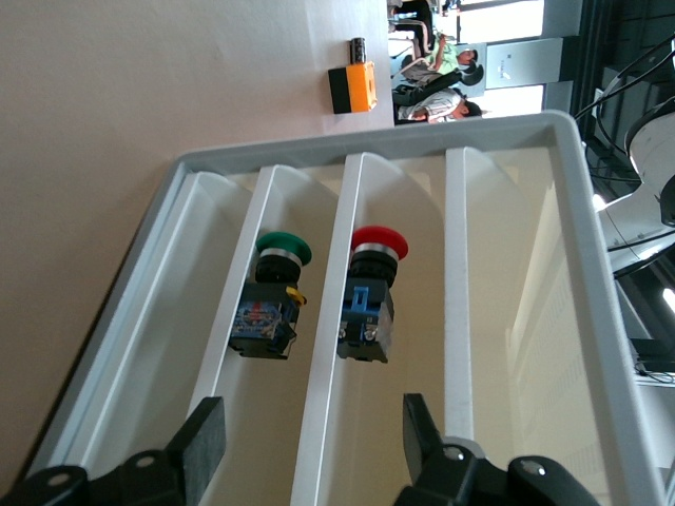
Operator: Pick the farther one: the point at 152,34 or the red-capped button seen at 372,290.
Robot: The point at 152,34.
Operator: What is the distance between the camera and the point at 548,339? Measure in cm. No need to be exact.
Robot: 27 centimetres.
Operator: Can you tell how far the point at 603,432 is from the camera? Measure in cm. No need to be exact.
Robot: 17 centimetres.
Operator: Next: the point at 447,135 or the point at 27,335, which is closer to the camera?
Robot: The point at 27,335.
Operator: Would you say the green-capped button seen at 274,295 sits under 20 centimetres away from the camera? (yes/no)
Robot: No.
